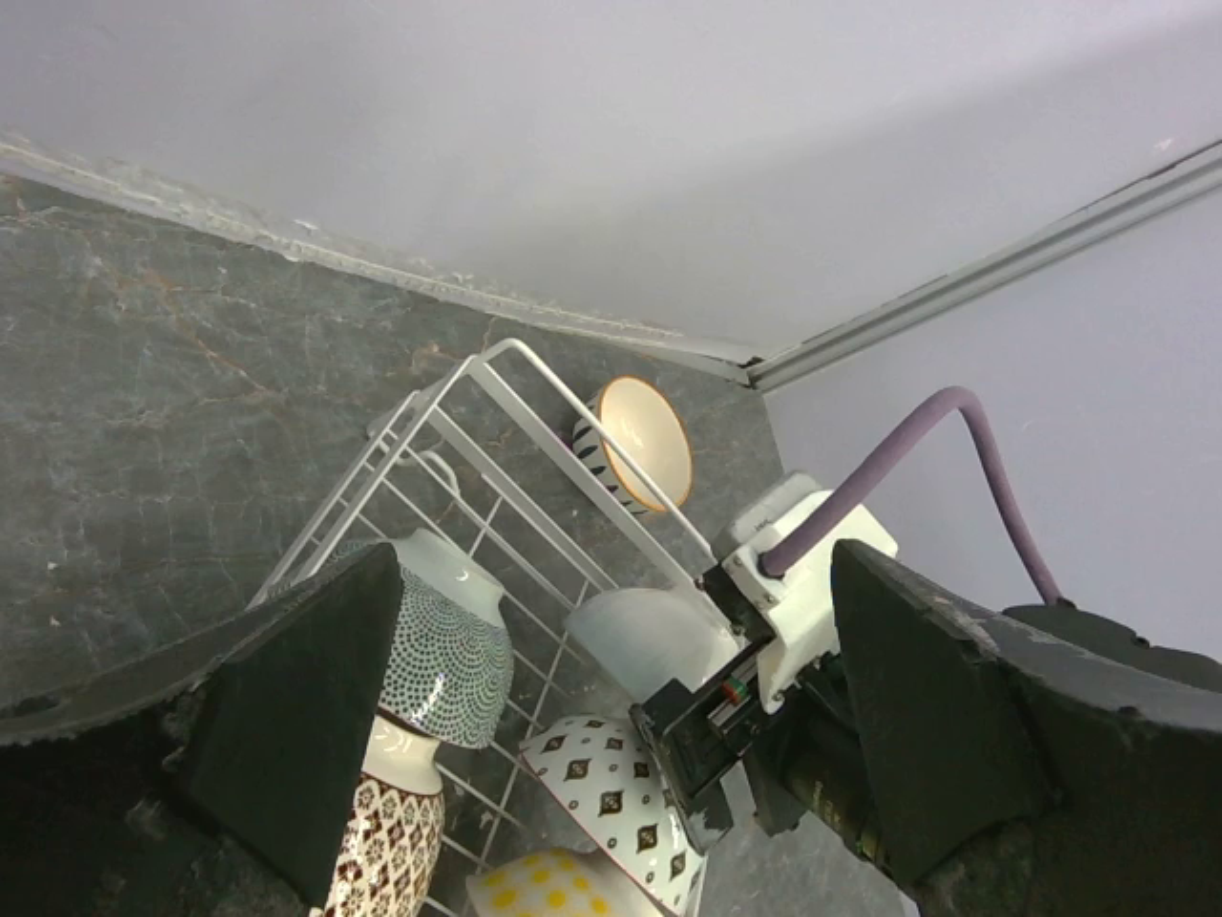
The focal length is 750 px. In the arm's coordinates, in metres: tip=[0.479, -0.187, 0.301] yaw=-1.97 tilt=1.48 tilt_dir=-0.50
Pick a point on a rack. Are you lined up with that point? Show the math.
Rack: at (529, 419)
Where the gripper would land if lowered vertically: (131, 751)
Error right in the picture: about 0.116 m
Error up in the picture: about 0.178 m
Picture right, in the arm's axes = (cos(yaw), sin(yaw)) = (cos(-1.97), sin(-1.97)) = (-0.389, -0.921)
Picture up, in the arm's axes = (-sin(yaw), cos(yaw)) = (0.921, -0.389)
Move = error right * picture right + error up * picture up = 0.116 * (-0.389, -0.921) + 0.178 * (0.921, -0.389) = (0.119, -0.176) m
Target = tip + move = (0.479, -0.187) + (0.119, -0.176) = (0.598, -0.363) m
Distance to move = sqrt(0.119^2 + (-0.176)^2) = 0.212 m
Lined up (within 0.02 m)? 0.212 >= 0.02, so no
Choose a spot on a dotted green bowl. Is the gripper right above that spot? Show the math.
Dotted green bowl: at (443, 652)
Where the gripper would land if lowered vertically: (131, 751)
Error right in the picture: about 0.061 m
Error up in the picture: about 0.027 m
Picture right, in the arm's axes = (cos(yaw), sin(yaw)) = (cos(-1.97), sin(-1.97)) = (-0.389, -0.921)
Picture up, in the arm's axes = (-sin(yaw), cos(yaw)) = (0.921, -0.389)
Move = error right * picture right + error up * picture up = 0.061 * (-0.389, -0.921) + 0.027 * (0.921, -0.389) = (0.001, -0.067) m
Target = tip + move = (0.479, -0.187) + (0.001, -0.067) = (0.480, -0.254) m
Distance to move = sqrt(0.001^2 + (-0.067)^2) = 0.067 m
Lined up (within 0.02 m)? 0.067 >= 0.02, so no
